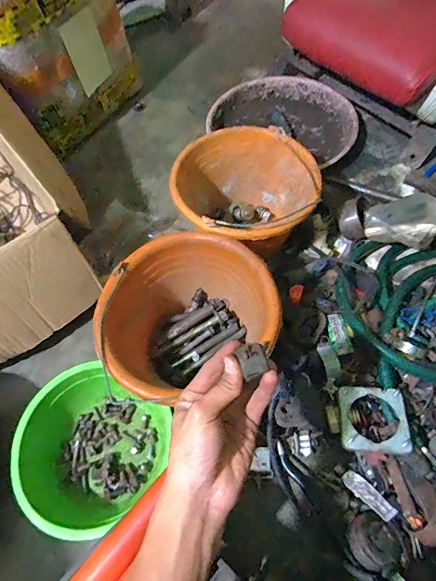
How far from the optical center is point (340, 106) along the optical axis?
2.851 ft

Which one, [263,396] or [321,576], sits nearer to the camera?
[263,396]

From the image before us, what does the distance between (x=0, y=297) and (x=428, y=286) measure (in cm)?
71.5

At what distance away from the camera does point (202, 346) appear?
60.6 cm

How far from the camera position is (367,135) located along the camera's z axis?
2.928 feet

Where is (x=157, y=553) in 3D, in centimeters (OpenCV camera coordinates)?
(-4.3, 18.7, 26.6)

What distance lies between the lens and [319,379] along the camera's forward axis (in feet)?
1.92

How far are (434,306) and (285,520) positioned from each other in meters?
0.42

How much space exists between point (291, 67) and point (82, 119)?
528 mm

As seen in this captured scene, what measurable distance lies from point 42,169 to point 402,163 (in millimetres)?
735

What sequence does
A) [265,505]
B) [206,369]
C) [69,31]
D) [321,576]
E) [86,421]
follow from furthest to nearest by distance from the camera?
1. [69,31]
2. [86,421]
3. [265,505]
4. [321,576]
5. [206,369]

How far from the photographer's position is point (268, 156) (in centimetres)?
69.7

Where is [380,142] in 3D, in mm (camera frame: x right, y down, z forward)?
(378, -345, 870)

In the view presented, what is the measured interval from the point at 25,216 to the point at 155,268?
331mm

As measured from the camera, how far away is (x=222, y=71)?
111.3 cm

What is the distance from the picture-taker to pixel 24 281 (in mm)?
579

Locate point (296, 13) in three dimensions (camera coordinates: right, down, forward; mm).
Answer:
(178, -624, 841)

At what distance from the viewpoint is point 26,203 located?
2.479 ft

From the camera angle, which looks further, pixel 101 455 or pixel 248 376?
pixel 101 455

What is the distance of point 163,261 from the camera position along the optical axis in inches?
24.21

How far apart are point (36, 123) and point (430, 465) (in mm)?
948

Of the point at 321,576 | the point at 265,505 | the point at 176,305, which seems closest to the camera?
the point at 321,576

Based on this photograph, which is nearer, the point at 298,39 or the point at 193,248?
the point at 193,248
